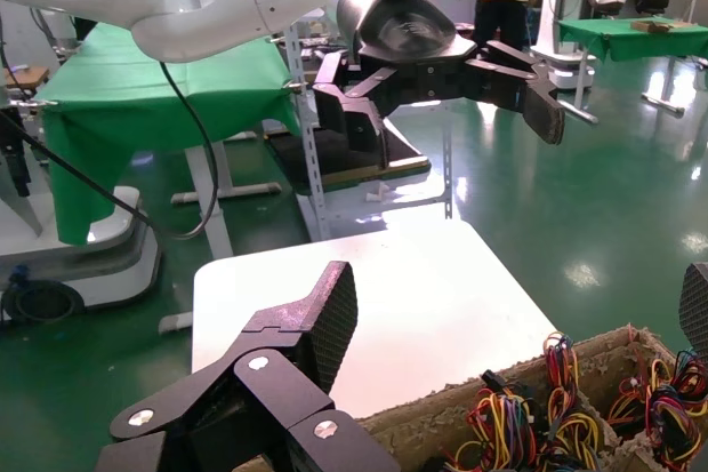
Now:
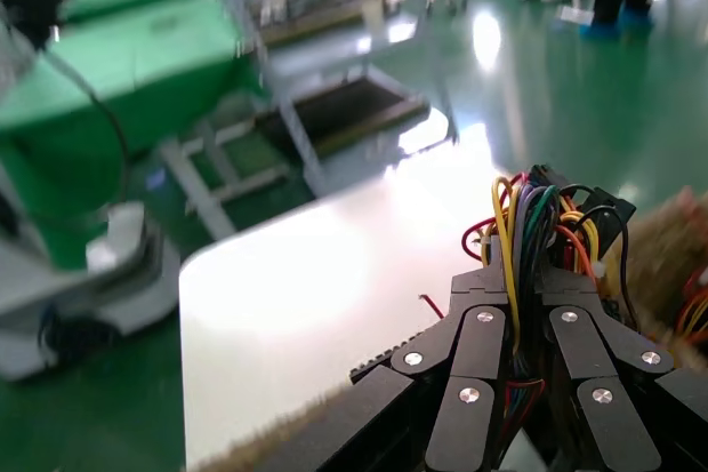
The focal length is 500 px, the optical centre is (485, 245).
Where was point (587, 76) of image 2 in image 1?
[574, 164]
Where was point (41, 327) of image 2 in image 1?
[9, 286]
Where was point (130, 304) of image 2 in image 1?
[101, 281]
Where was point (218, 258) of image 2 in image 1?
[228, 270]
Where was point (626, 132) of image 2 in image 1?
[598, 224]
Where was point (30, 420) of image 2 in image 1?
out of view
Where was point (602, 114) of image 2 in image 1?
[580, 203]
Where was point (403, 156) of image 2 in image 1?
[400, 204]
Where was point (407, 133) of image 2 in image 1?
[406, 186]
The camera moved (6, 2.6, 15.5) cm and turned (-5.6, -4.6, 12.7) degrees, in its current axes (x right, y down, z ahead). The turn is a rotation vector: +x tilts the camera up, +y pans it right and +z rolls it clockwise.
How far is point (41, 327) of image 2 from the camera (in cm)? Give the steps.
Same point in image 1: (9, 286)
Lens distortion: small
Corrected for the turn = (9, 286) rotated by (5.6, 4.6, -12.7) degrees = (99, 328)
Parallax in x = 99 - 41 = 58 px
Pixels from centre = 99 - 485 = -386 px
Depth = (focal length * move right - pixels from centre * move ahead) / parallax = (500 * 6 - (-386) * 15.5) / 58 = (3000 - (-5983)) / 58 = 8983 / 58 = 154.9 cm
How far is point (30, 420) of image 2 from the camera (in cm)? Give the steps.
Same point in image 1: out of view, so can't triangulate
Depth: about 158.3 cm
